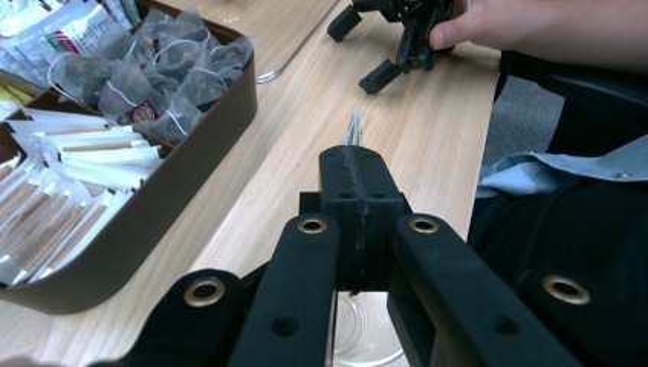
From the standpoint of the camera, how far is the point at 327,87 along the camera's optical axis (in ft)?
1.19

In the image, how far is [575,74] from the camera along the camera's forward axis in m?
0.36

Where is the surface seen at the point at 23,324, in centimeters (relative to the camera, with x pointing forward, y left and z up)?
(21.4, 19.5, -9.1)

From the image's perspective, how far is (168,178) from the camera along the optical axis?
22.8 centimetres

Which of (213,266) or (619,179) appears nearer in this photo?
(213,266)

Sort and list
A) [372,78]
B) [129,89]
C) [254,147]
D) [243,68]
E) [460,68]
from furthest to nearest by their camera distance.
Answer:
[460,68] > [372,78] > [254,147] > [243,68] > [129,89]

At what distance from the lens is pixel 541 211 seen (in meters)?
0.32

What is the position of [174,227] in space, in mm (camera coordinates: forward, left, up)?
(259, 117, -34)

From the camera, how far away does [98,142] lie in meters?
0.23

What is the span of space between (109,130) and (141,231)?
78mm

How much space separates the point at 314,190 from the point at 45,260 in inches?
7.34

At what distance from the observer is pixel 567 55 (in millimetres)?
350

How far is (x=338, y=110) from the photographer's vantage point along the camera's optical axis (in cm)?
34.6

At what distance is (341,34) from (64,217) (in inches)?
13.05

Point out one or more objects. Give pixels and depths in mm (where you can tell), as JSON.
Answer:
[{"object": "cup", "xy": [367, 338], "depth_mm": 232}, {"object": "packet", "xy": [352, 129]}]

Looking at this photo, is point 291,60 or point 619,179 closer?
point 619,179

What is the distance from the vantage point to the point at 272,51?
38.5 cm

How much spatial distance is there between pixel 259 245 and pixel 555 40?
353 mm
